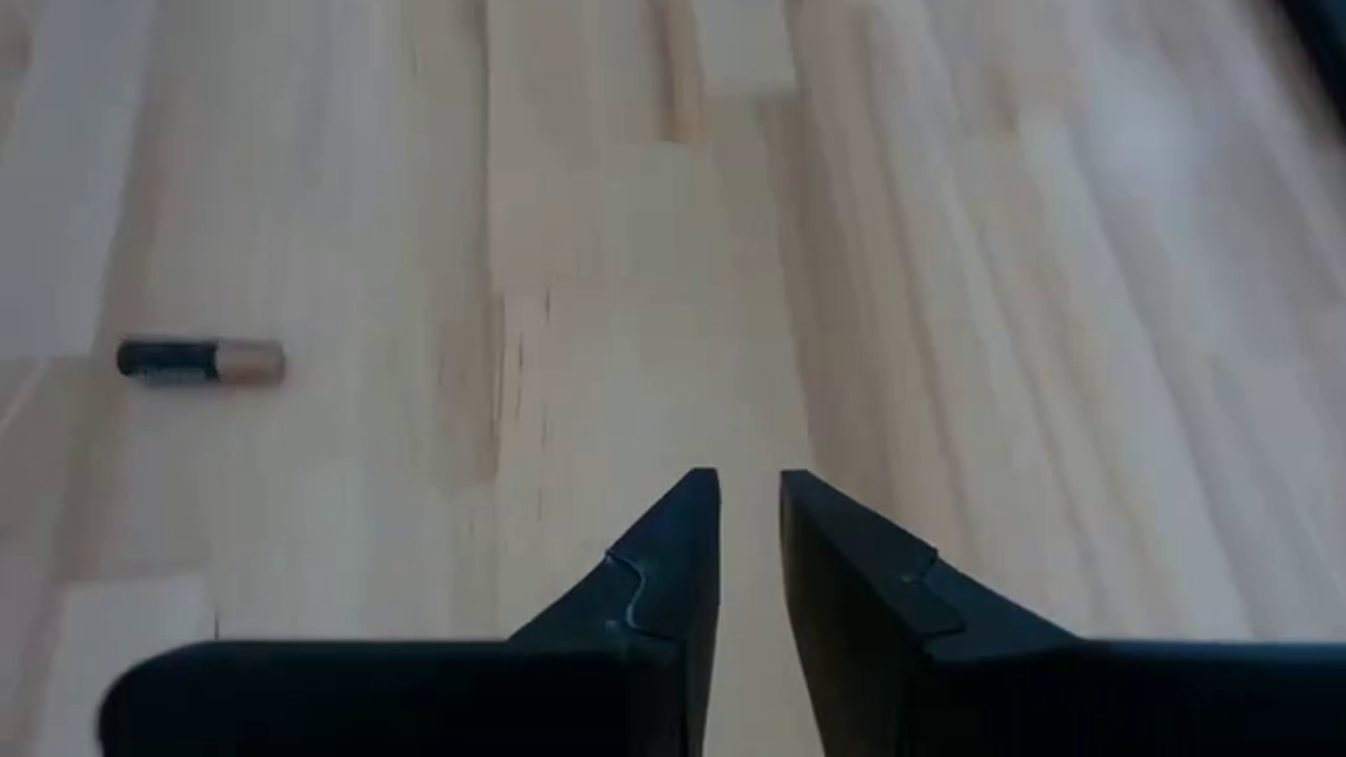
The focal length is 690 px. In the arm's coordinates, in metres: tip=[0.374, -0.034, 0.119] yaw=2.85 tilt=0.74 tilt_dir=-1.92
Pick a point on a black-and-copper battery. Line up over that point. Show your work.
Black-and-copper battery: at (160, 360)
Where the gripper would land: (689, 580)
Gap right in the image ≈ -0.179 m
Gap up in the image ≈ 0.066 m
Image right, in the arm's axes = (cos(yaw), sin(yaw)) = (cos(2.85), sin(2.85)) = (-0.958, 0.287)
Image up, in the arm's axes = (-sin(yaw), cos(yaw)) = (-0.287, -0.958)
Move = gap right × image right + gap up × image up = -0.179 × (-0.958, 0.287) + 0.066 × (-0.287, -0.958) = (0.153, -0.115) m
New position = tip + move = (0.374, -0.034) + (0.153, -0.115) = (0.527, -0.149) m
Length of the move = √(0.153² + (-0.115)²) = 0.191 m
Lined up before the move (within 0.02 m)? 0.191 ≥ 0.02, so no
